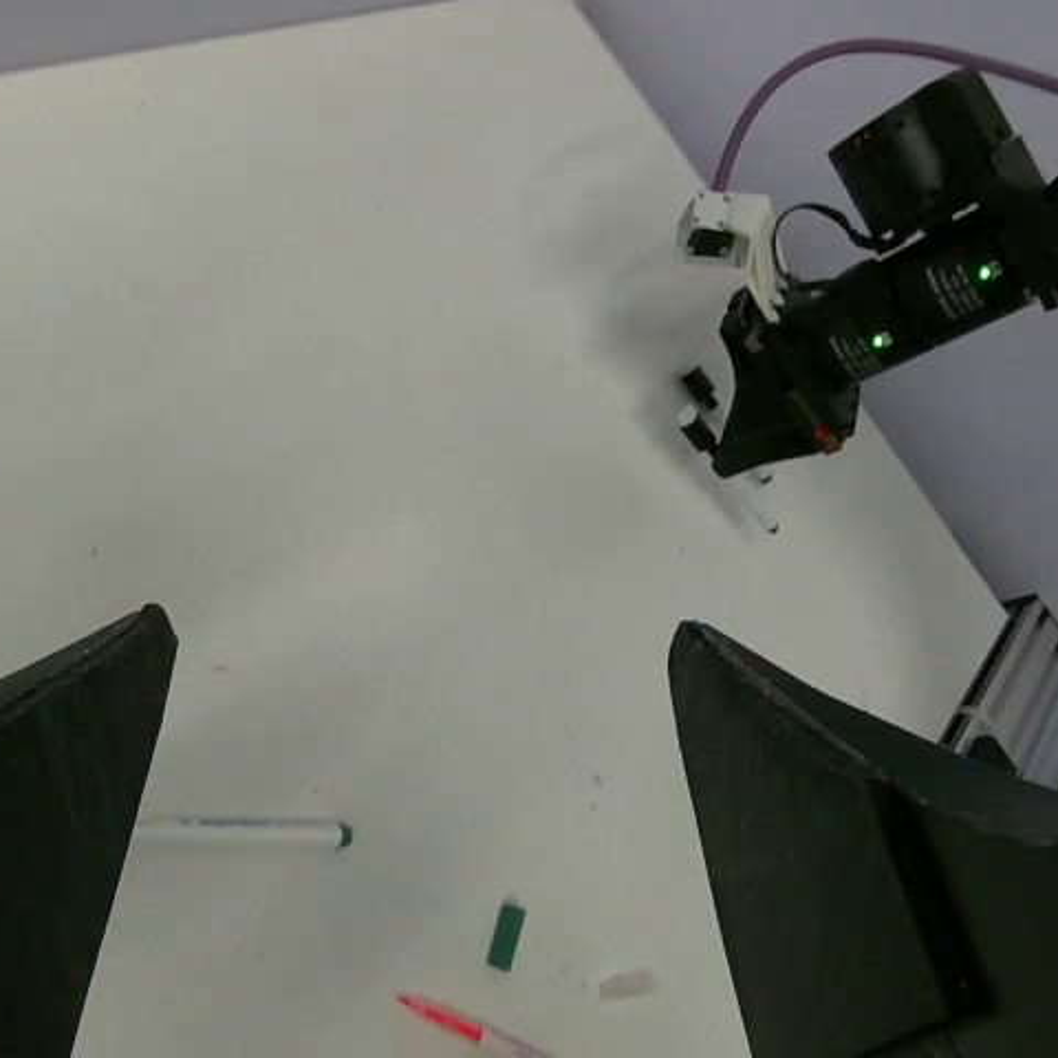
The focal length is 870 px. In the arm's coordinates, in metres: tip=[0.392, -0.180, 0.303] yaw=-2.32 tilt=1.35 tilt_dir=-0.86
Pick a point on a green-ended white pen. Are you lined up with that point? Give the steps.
Green-ended white pen: at (181, 827)
Going straight down, the gripper lands at: (149, 817)
Gap right in the image ≈ 0.014 m
Gap up in the image ≈ -0.003 m
Image right, in the arm's axes = (cos(yaw), sin(yaw)) = (cos(-2.32), sin(-2.32)) = (-0.681, -0.732)
Image up, in the arm's axes = (-sin(yaw), cos(yaw)) = (0.732, -0.681)
Move = gap right × image right + gap up × image up = 0.014 × (-0.681, -0.732) + (-0.003) × (0.732, -0.681) = (-0.012, -0.008) m
Goal = tip + move = (0.392, -0.180) + (-0.012, -0.008) = (0.380, -0.188) m
Distance to move = √((-0.012)² + (-0.008)²) = 0.014 m
Lined up (within 0.02 m)? 0.014 < 0.02, so yes
